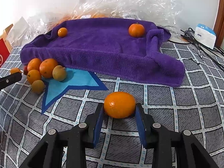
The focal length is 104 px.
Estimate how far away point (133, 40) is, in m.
0.238
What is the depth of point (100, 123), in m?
0.089
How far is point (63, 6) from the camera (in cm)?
38.8
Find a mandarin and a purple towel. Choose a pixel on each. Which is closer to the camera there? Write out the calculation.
Mandarin: at (119, 105), depth ≈ 10.4 cm
Purple towel: at (104, 45), depth ≈ 22.5 cm
Compare the depths: 10.4 < 22.5
Closer to the camera: mandarin
